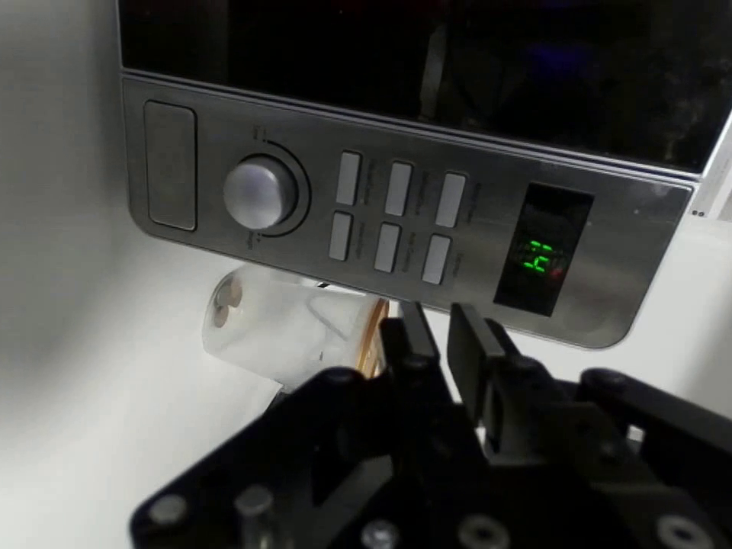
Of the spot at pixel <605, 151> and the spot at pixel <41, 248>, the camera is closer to the spot at pixel <605, 151>.
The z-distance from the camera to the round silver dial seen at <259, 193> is 9 in.
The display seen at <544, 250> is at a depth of 9 in.
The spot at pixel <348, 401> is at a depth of 4 in.
